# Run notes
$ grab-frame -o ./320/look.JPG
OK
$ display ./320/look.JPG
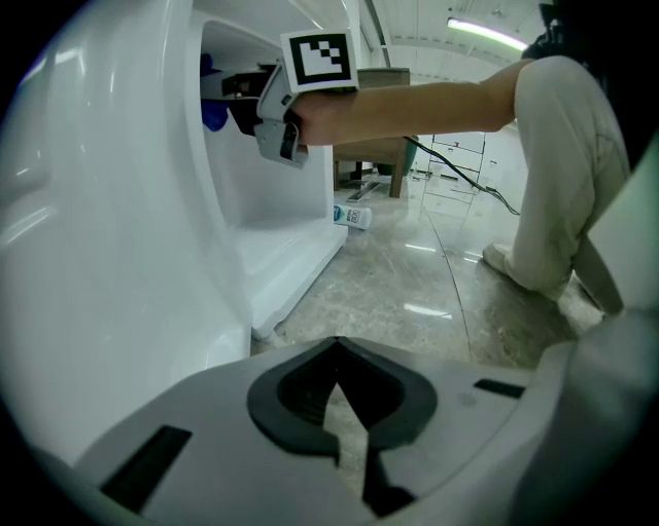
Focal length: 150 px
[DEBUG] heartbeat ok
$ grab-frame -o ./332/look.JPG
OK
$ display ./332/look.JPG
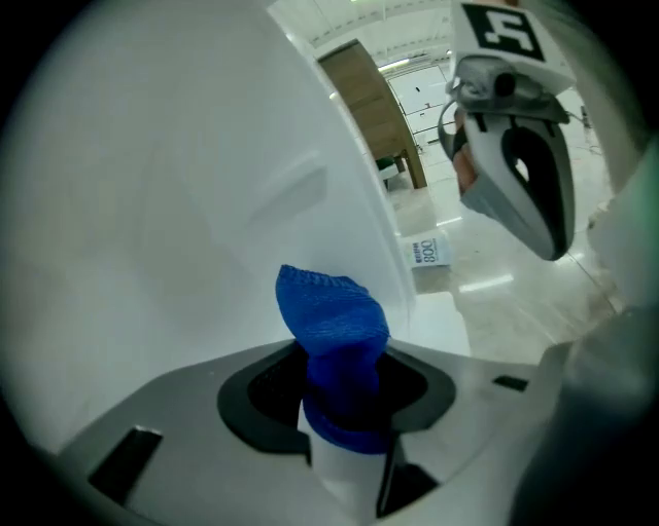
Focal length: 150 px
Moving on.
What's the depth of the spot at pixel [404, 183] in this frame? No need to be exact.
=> 31 in.
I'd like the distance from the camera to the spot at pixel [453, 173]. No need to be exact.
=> 23 in.
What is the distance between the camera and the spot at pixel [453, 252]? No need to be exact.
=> 10 in.
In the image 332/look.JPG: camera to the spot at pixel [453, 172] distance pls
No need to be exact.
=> 24 in.
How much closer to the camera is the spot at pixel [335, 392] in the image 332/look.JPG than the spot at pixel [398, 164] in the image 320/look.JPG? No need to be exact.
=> 25 in.
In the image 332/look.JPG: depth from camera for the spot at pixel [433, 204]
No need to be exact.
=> 17 in.
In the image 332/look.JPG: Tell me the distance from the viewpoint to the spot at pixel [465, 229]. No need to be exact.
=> 11 in.
